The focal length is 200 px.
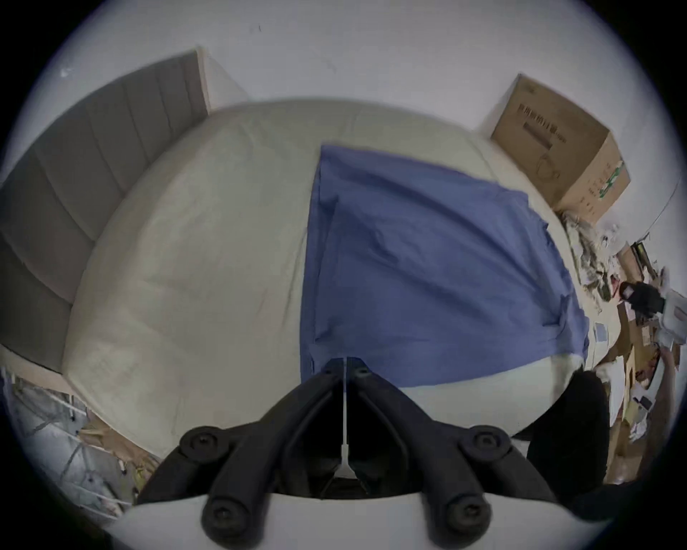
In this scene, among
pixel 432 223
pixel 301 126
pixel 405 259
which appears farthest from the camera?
pixel 301 126

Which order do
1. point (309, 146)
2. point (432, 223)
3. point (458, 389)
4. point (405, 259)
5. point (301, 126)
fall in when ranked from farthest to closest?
point (301, 126), point (309, 146), point (432, 223), point (405, 259), point (458, 389)

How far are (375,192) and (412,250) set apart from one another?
13.6cm

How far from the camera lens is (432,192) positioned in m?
0.379

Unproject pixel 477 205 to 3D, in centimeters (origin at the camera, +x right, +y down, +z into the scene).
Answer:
(31.0, -16.2, 38.6)

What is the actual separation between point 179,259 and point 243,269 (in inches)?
4.86

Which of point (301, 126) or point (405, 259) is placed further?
point (301, 126)

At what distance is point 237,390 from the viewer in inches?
7.18

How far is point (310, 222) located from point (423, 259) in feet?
0.594

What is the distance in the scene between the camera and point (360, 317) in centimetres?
23.7

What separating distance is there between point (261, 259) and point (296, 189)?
6.08 inches

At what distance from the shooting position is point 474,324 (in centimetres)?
24.5

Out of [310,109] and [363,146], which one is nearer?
[363,146]

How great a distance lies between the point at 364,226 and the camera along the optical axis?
1.011ft

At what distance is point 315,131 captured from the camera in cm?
47.8

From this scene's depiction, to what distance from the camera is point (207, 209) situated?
0.301 m

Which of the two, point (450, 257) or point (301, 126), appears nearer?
point (450, 257)

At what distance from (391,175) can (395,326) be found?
0.319m

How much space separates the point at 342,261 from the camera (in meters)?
0.273

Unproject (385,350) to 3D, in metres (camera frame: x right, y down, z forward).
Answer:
(0.049, 0.085, 0.221)

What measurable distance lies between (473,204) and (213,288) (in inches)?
20.73

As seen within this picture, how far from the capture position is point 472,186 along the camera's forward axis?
430 millimetres

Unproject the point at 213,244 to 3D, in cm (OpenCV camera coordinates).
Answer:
(-20.0, -4.8, 26.8)
